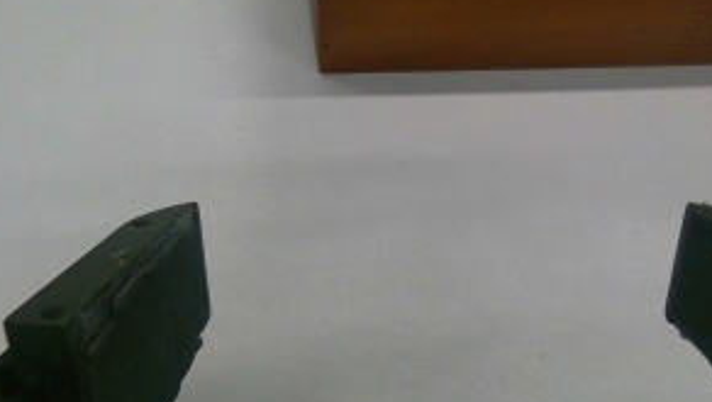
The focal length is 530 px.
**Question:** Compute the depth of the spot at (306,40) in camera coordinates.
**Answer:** Maybe 19.9 centimetres.

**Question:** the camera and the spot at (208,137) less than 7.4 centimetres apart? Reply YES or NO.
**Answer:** NO

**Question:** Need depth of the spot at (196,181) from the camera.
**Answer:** Maybe 15.5 centimetres.

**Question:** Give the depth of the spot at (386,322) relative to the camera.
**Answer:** Roughly 13.1 centimetres from the viewpoint.

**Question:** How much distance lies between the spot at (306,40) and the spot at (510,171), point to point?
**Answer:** approx 9.1 centimetres

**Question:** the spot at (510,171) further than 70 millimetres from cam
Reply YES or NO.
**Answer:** YES

